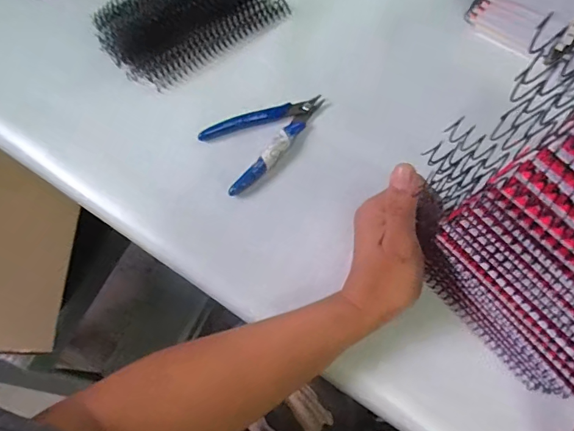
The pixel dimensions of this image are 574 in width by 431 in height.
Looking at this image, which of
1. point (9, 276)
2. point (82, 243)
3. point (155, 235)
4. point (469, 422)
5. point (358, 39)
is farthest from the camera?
point (82, 243)

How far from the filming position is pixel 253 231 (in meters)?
0.373

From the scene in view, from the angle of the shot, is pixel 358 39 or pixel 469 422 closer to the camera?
pixel 469 422

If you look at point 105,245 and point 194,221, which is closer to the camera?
point 194,221

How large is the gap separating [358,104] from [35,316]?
484mm

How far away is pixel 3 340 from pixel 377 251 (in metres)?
0.495

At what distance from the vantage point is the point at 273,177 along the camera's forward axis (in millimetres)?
386

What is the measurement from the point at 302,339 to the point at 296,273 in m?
0.074

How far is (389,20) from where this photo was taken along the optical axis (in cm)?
45.2

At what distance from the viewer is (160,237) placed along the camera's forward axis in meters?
0.376

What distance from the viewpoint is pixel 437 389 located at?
1.093 ft

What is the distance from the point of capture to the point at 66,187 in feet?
1.269

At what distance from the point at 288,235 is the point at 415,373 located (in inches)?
6.04

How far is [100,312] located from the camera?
116.4 cm

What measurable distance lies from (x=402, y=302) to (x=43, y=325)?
487mm

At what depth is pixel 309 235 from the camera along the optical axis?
1.213 feet

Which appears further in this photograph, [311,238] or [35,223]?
[35,223]

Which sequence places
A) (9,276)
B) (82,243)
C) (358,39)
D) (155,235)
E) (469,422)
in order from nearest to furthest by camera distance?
(469,422), (155,235), (358,39), (9,276), (82,243)

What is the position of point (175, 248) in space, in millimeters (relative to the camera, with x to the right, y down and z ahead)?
(-96, 29, 372)

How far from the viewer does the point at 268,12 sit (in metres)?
0.439

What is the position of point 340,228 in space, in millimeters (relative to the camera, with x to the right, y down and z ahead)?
(47, 12, 373)

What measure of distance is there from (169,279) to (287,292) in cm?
82.9

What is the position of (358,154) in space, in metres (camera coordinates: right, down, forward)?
(0.067, -0.057, 0.393)
